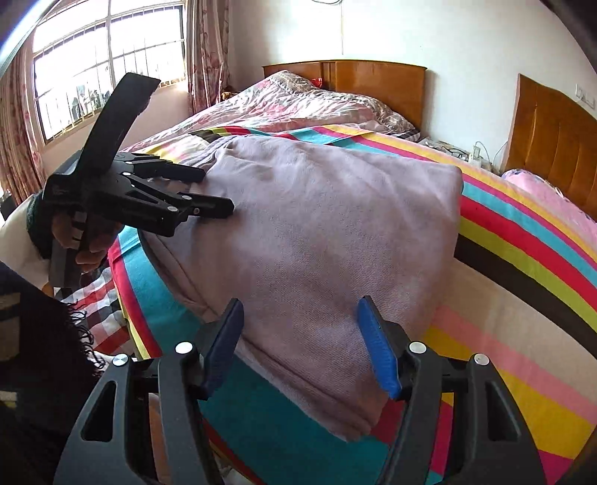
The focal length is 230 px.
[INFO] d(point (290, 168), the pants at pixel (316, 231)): 3.8 inches
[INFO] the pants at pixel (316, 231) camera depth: 6.3 inches
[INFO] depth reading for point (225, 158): 9.9 inches
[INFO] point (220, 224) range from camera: 7.0 inches
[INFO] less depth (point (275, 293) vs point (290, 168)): point (275, 293)
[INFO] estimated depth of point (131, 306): 6.6 inches
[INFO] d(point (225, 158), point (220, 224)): 4.6 inches
